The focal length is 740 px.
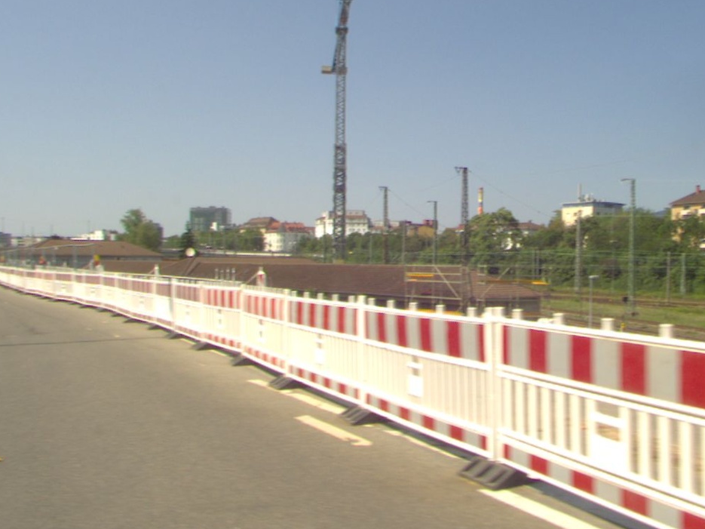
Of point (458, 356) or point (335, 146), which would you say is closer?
point (458, 356)

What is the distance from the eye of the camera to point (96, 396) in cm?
838

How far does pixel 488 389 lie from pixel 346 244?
6877 cm

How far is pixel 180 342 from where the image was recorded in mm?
13885

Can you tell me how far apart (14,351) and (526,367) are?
1081cm

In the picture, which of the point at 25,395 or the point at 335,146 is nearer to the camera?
the point at 25,395

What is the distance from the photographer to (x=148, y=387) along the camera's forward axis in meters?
8.95

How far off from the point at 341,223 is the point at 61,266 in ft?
158

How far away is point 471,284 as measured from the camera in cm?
4960

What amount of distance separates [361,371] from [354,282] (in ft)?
169

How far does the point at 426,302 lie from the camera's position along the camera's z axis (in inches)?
2021

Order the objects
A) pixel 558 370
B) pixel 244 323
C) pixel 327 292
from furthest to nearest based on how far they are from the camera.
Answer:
pixel 327 292, pixel 244 323, pixel 558 370

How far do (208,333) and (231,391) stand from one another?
14.1 feet

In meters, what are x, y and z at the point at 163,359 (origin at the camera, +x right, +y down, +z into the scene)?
(-2.82, 1.37, 11.50)

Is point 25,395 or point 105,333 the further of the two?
point 105,333

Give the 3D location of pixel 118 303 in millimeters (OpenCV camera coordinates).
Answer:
(-6280, 1005, 20731)

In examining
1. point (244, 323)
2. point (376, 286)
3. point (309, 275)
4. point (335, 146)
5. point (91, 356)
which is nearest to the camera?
point (244, 323)

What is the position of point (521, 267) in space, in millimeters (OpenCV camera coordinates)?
(10625, 156, 45639)

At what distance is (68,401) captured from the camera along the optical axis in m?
8.20

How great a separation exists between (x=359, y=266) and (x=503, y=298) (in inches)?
648

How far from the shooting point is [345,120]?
7718 cm

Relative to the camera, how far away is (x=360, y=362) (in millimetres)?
6968

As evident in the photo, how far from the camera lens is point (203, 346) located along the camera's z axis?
12.7 meters
